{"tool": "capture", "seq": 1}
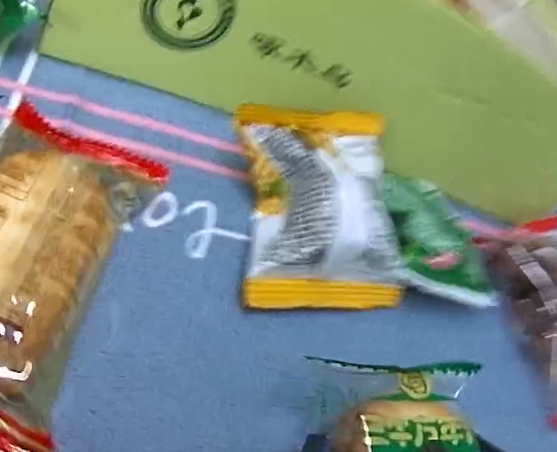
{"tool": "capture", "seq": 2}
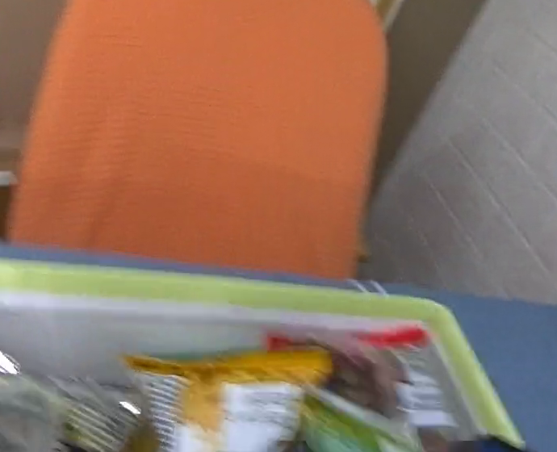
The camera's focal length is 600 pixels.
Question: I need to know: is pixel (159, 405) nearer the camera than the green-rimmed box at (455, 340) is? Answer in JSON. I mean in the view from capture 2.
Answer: {"result": true}

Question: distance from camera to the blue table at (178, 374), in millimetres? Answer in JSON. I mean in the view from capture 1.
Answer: {"result_mm": 178}

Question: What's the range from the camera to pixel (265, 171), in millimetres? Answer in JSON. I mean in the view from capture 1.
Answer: {"result_mm": 223}

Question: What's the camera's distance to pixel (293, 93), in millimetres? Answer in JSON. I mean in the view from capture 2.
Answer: {"result_mm": 614}

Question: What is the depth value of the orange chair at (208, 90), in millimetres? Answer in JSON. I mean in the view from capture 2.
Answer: {"result_mm": 583}

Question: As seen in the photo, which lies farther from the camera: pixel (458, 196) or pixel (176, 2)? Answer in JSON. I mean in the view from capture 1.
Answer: {"result": "pixel (458, 196)"}

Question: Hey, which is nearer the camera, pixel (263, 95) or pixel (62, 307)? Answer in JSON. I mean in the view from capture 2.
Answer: {"result": "pixel (62, 307)"}

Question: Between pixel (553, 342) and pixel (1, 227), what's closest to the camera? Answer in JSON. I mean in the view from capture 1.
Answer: {"result": "pixel (1, 227)"}

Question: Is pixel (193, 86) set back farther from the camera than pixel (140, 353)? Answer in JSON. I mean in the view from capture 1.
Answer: {"result": true}

